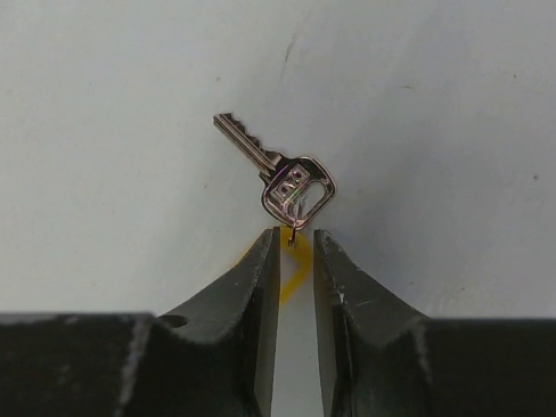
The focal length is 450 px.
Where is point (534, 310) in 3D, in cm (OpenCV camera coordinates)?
(8.3, 3.3, 14.0)

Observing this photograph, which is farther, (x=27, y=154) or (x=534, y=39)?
(x=27, y=154)

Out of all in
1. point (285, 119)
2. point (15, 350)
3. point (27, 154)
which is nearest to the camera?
point (15, 350)

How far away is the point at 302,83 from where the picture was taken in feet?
0.531

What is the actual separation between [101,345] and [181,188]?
0.138 m

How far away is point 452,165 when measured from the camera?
0.149m

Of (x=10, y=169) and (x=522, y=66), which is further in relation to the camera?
(x=10, y=169)

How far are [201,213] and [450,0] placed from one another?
0.119m

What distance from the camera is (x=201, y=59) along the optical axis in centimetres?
17.1

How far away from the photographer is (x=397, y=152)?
15.3 centimetres

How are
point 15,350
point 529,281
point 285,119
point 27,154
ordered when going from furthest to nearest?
point 27,154
point 285,119
point 529,281
point 15,350

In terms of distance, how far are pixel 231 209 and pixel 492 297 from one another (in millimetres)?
94

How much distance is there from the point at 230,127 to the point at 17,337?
0.137 m

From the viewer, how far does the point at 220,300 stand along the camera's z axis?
90 millimetres

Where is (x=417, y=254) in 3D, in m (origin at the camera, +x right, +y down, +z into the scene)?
(0.047, 0.016, 0.149)

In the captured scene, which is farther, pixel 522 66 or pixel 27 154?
pixel 27 154

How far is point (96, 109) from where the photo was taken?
17.9cm

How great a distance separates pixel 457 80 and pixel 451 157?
0.027m

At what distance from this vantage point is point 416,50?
0.154m

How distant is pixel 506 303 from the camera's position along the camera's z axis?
142 mm

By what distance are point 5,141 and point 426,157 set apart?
169 mm

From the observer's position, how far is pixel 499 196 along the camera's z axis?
145mm

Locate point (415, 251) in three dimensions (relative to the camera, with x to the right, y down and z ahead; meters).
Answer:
(0.046, 0.014, 0.149)
